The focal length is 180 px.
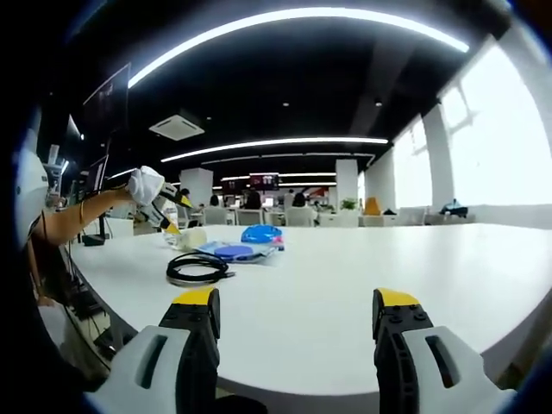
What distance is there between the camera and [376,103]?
9.699 feet

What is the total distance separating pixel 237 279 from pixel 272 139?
14.887 ft

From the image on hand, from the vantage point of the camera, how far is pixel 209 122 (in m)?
3.382

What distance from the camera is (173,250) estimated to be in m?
0.462

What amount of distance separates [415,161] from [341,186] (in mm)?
2544

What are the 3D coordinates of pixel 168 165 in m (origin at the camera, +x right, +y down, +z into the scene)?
(-3.879, -1.421, 4.691)

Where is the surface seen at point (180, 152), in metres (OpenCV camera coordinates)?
(-3.075, -1.608, 4.211)

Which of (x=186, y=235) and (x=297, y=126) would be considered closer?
(x=186, y=235)

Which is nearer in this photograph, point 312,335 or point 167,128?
point 312,335

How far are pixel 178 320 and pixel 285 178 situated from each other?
5268 millimetres

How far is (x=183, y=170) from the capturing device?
481.9 centimetres

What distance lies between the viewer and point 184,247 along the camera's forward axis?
0.468 m

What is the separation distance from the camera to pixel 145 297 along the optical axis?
0.176 meters

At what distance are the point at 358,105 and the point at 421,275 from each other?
384.3cm

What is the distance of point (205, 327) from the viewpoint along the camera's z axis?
0.065m

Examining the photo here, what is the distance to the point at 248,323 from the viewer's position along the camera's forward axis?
17.0 cm

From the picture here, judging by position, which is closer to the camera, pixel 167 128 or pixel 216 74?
pixel 216 74
